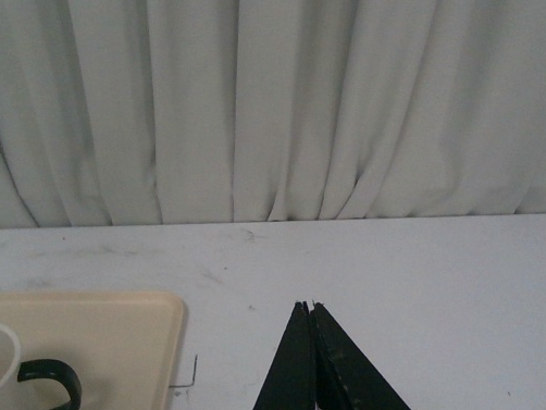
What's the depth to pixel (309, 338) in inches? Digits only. 3.3
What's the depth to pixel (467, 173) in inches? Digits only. 23.2
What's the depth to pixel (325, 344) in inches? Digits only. 3.3
